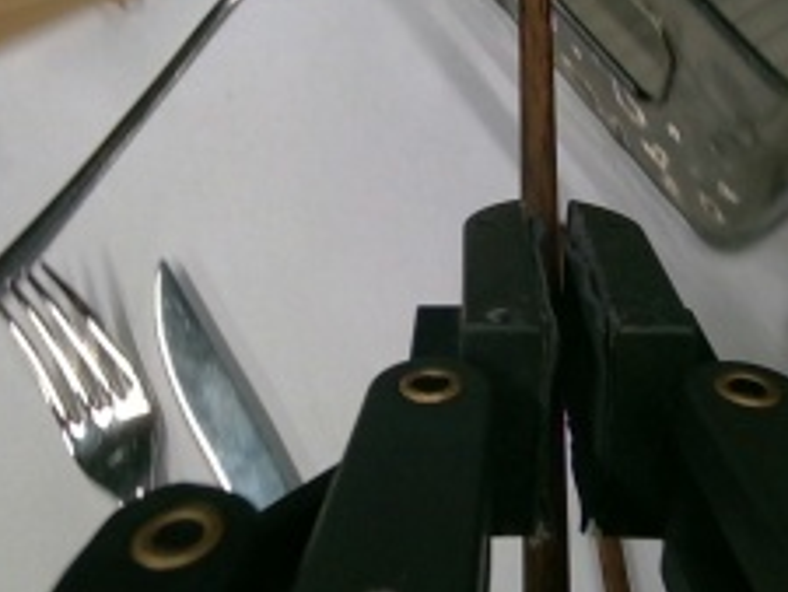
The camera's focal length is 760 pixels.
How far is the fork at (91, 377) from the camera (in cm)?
19.8
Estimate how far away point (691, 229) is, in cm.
20.9
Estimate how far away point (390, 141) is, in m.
0.231
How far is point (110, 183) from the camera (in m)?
0.233
